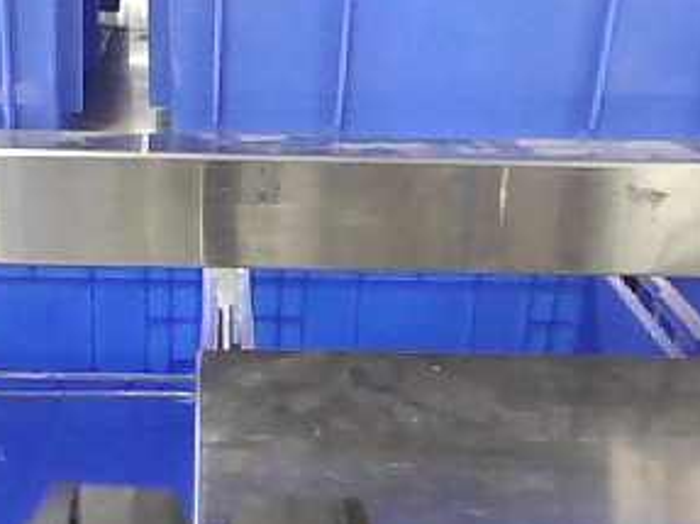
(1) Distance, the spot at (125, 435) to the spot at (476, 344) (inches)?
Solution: About 18.7 inches
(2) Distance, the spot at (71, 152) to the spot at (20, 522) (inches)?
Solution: About 25.6 inches
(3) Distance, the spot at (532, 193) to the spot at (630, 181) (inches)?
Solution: About 1.8 inches
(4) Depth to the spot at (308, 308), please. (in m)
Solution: About 1.383 meters
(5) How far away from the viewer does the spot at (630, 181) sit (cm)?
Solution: About 60.2 centimeters
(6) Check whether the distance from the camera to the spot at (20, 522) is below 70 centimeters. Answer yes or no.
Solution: No
